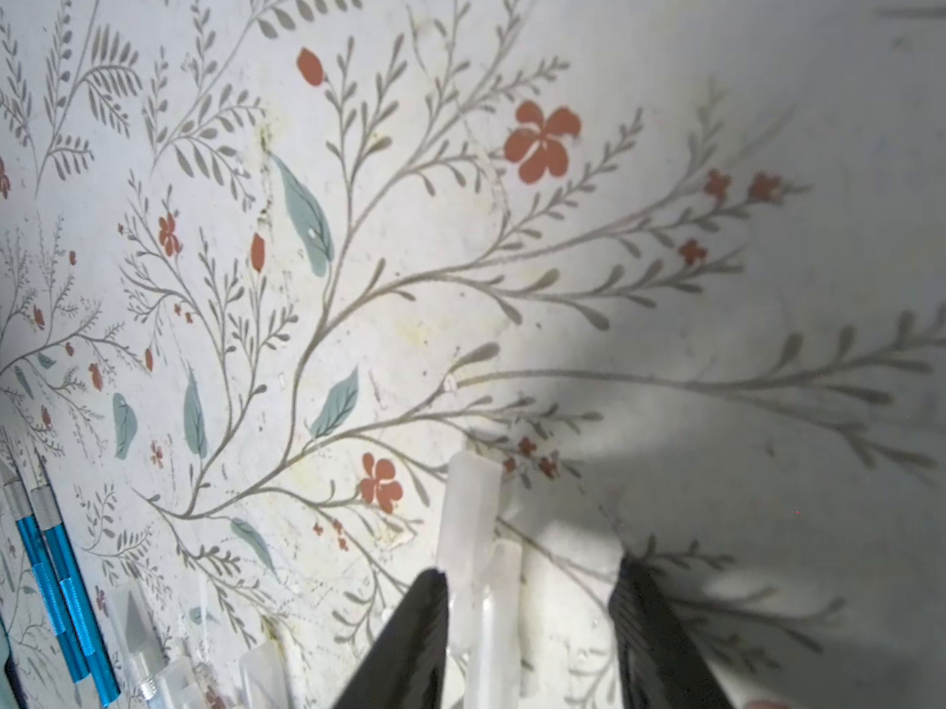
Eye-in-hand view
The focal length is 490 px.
fingertip-to-protective caps at (466, 518) lateral offset - 0.6 inches to the left
TCP to the protective caps at (466, 518) along tool axis - 0.6 inches
